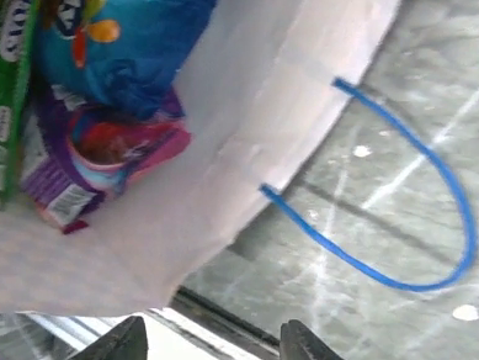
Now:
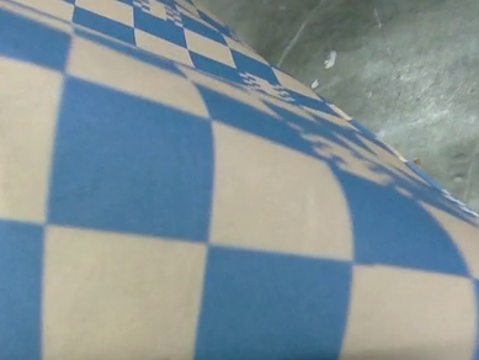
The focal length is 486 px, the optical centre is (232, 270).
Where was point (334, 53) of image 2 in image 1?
out of view
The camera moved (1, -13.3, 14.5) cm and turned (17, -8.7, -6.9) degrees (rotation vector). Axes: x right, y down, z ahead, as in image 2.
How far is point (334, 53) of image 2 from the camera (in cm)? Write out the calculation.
In image 1: out of view, so can't triangulate
Estimated depth ~ 19.5 cm
